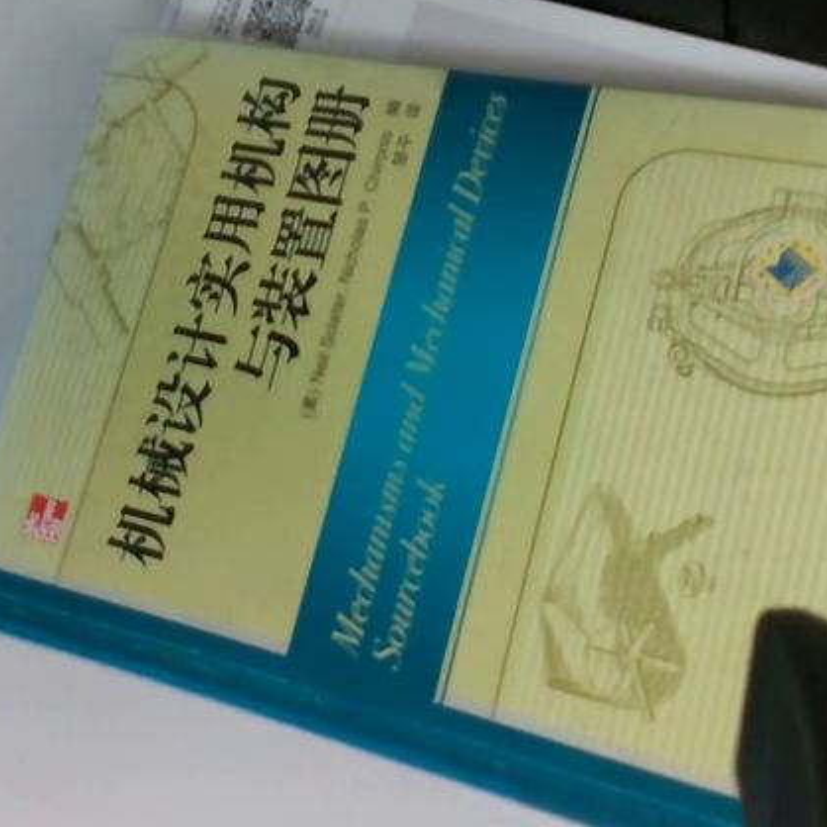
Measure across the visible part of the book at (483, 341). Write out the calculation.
True size ≈ 19.4 cm
Opposite edges: (430, 765), (516, 80)
Size in pixels = √((516 - 430)² + (765 - 80)²) = 690 px
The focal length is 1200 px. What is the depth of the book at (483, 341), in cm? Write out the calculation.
Depth = focal length × true size / size in pixels = 1200 × 19.4 / 690 = 33.7 cm
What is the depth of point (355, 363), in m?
0.342
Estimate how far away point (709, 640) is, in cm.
29.9
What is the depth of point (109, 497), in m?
0.351
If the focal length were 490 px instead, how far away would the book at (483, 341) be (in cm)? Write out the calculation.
Depth = focal length × true size / size in pixels = 490 × 19.4 / 690 = 13.8 cm
